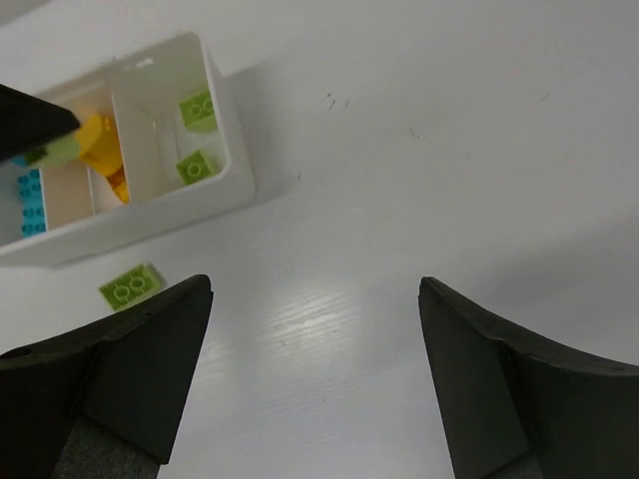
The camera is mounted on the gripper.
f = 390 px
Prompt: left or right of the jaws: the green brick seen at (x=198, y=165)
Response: left

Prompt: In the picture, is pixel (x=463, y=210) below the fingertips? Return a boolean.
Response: false

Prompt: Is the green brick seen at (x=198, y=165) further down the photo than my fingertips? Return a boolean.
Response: false

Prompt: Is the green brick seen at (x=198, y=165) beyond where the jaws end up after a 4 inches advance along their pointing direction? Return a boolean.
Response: true

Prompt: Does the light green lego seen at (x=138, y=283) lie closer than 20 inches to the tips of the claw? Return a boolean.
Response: true

